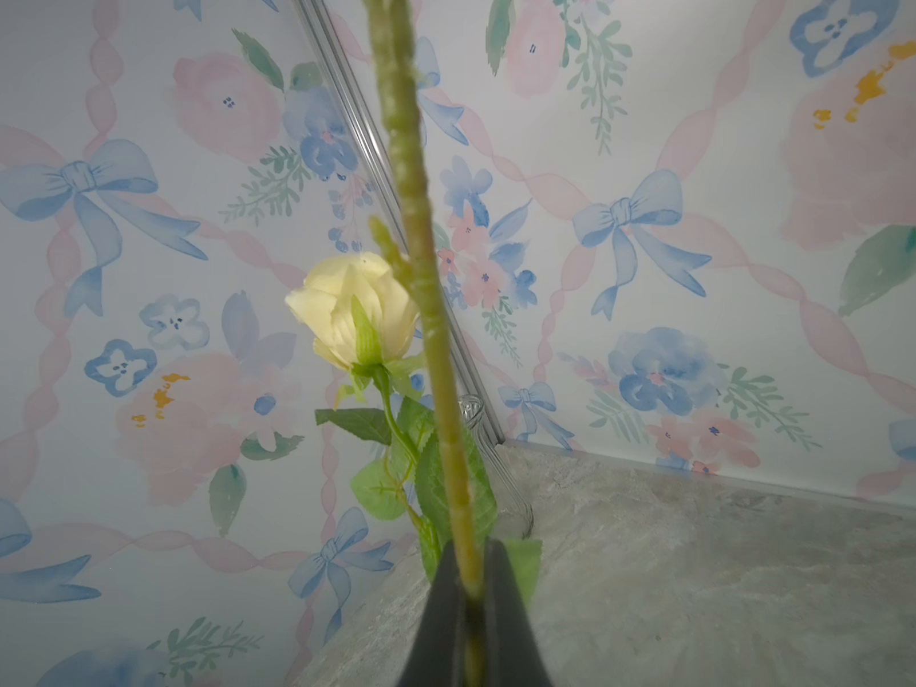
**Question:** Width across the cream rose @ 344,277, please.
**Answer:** 51 mm.

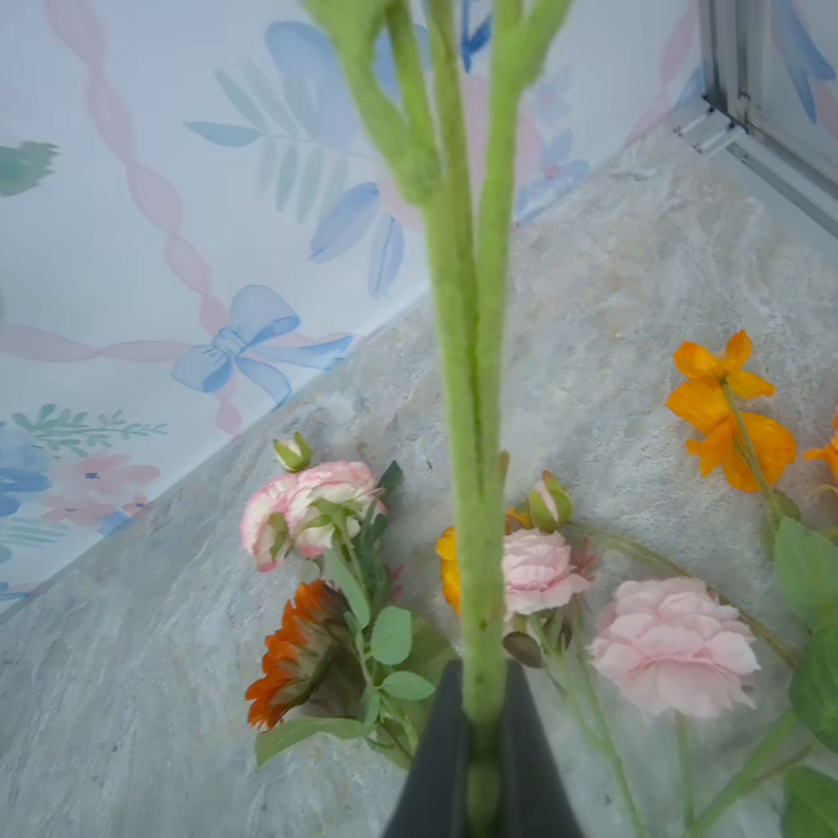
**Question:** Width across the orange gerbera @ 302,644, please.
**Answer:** 44 mm.

